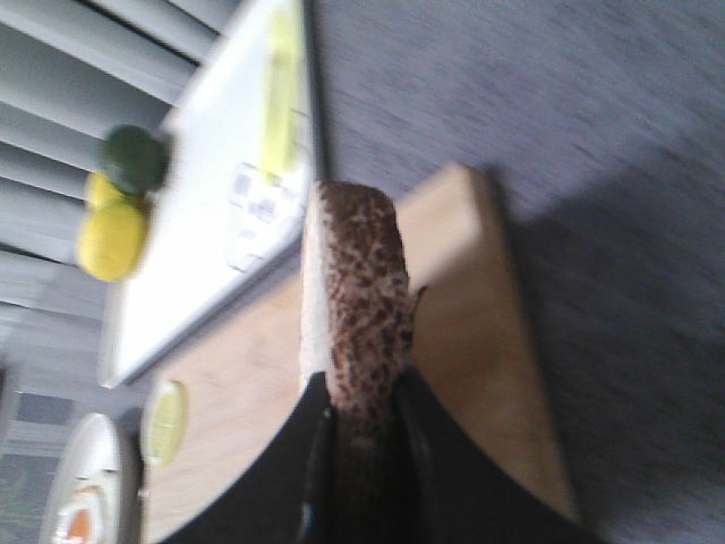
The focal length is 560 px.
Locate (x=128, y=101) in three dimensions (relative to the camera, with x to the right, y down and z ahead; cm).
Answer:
(-28.3, -19.4, 69.2)

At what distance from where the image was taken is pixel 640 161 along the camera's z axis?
0.648ft

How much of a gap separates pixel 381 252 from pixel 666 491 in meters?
0.13

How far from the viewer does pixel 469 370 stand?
0.21 meters

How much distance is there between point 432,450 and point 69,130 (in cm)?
78.9

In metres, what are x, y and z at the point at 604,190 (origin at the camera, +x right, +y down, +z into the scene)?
(0.090, -0.025, 0.205)

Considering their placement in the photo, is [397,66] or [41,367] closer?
[397,66]

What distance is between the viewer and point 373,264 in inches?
3.89

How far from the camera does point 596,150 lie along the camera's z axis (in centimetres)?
21.2

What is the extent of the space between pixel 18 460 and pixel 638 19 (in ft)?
2.99

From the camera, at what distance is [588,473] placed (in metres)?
0.18

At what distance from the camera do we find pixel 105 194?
2.003 ft

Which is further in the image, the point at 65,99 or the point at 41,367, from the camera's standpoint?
the point at 41,367

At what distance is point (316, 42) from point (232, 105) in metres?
0.13

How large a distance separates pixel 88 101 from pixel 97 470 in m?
0.42

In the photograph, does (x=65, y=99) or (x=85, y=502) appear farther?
(x=65, y=99)

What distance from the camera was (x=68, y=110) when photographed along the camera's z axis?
0.66 meters

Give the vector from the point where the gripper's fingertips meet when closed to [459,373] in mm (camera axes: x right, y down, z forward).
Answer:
(35, 12, 97)

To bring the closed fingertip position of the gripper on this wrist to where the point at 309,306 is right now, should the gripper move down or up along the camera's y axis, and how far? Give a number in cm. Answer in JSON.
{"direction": "up", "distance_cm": 1.8}

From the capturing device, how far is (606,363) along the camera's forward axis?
186 mm

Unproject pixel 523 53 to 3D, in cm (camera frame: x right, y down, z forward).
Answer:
(7.5, -9.3, 25.5)

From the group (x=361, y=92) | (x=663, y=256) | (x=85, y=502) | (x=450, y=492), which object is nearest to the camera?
(x=450, y=492)

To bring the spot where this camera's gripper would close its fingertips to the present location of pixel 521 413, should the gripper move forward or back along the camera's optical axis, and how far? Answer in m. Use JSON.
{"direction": "forward", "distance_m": 0.073}

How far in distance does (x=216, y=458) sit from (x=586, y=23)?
0.997 ft

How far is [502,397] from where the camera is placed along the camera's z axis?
19.6cm

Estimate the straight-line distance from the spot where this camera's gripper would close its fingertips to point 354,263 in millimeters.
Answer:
36

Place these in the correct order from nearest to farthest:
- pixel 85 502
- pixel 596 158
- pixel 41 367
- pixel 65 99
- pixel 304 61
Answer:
pixel 596 158 → pixel 304 61 → pixel 85 502 → pixel 65 99 → pixel 41 367
